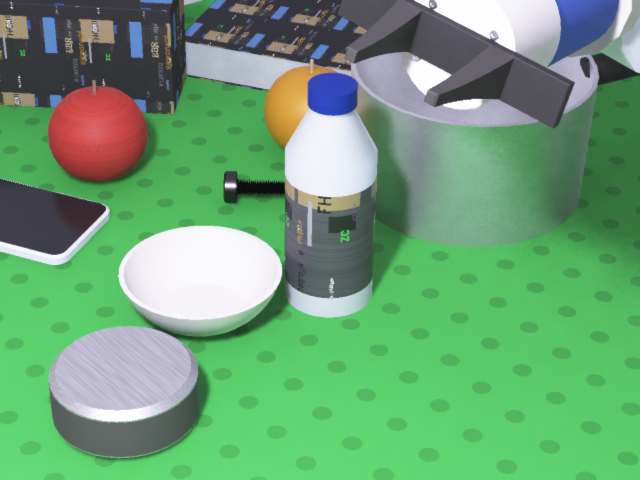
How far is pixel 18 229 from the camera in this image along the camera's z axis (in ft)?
3.400

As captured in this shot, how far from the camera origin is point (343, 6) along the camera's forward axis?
2.425ft

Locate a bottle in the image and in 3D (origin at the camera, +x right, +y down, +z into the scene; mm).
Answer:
(330, 203), at (6, -22, 925)

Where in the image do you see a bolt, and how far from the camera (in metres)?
(248,187), 1.076 metres

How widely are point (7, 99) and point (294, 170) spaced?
35.8 cm

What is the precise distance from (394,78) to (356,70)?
0.089 meters

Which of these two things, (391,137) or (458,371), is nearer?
(458,371)

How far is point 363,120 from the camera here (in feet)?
3.416

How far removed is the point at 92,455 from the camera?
0.862 m

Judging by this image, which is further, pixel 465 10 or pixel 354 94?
pixel 354 94

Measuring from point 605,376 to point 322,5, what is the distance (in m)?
0.481

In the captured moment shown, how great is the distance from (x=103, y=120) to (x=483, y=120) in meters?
0.295

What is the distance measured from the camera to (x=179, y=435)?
0.865 metres

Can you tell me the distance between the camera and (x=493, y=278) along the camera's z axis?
3.316ft

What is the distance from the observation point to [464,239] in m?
1.038

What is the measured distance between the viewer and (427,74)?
2.404ft

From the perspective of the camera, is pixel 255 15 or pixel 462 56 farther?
pixel 255 15

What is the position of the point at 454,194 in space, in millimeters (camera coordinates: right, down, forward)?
(89, -30, 1018)

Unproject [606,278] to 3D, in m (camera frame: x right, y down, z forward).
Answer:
(0.189, 0.025, 1.013)
